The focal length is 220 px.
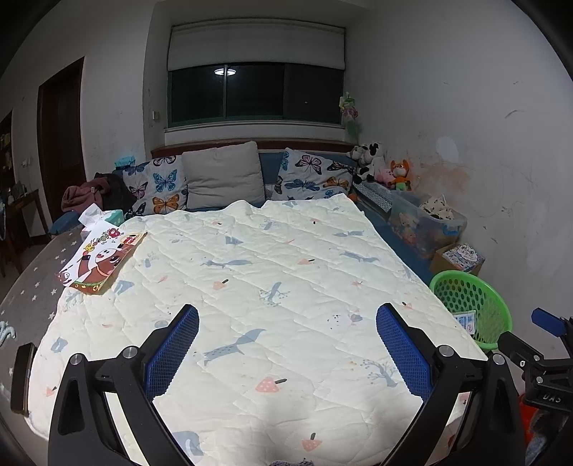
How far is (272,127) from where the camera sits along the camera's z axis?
2.18 meters

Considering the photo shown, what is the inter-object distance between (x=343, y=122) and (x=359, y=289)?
247.0cm

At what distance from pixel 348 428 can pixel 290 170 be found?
5.430ft

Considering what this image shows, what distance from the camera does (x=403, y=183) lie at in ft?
4.56

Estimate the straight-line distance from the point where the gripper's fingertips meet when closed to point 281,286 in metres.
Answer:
0.26

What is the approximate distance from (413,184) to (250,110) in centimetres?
190.0

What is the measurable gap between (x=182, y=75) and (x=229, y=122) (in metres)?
0.89

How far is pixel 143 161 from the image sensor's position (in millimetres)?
1587

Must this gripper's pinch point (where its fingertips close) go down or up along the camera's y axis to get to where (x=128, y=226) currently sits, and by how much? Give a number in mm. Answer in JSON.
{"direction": "up", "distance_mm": 90}

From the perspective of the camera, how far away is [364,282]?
0.40 metres

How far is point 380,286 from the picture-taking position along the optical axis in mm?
389

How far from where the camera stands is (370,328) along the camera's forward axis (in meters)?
0.31

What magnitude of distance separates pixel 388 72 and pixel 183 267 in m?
2.04

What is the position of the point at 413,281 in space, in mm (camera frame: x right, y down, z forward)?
(264, 78, 399)

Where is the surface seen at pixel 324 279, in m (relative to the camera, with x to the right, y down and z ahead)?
(0.073, 0.066, 0.409)

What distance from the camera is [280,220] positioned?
627mm

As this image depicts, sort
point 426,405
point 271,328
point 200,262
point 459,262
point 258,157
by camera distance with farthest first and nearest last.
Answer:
point 258,157 > point 459,262 > point 200,262 > point 271,328 > point 426,405

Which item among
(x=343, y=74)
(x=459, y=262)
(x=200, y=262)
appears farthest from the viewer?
(x=343, y=74)

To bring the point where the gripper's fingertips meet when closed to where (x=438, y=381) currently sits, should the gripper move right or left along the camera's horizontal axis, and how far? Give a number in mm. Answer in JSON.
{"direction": "right", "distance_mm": 50}

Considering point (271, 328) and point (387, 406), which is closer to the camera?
point (387, 406)

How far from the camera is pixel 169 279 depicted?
1.285 feet

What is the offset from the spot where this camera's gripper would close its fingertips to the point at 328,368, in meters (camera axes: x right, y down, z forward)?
(0.056, 0.126, 0.119)

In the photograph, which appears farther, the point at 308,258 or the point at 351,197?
the point at 351,197

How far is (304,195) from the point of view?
5.282ft

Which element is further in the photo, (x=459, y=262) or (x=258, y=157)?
(x=258, y=157)

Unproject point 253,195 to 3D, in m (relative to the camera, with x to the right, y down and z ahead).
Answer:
(-0.245, -0.369, 1.624)

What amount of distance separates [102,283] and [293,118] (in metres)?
2.52
